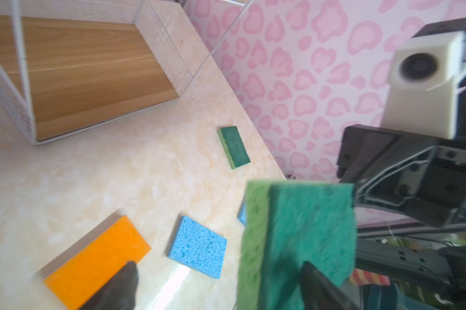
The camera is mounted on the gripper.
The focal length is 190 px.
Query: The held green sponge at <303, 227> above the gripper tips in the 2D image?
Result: yes
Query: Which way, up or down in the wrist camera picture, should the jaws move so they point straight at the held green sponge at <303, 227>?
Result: up
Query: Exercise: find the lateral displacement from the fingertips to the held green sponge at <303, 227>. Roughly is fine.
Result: right by 5 cm
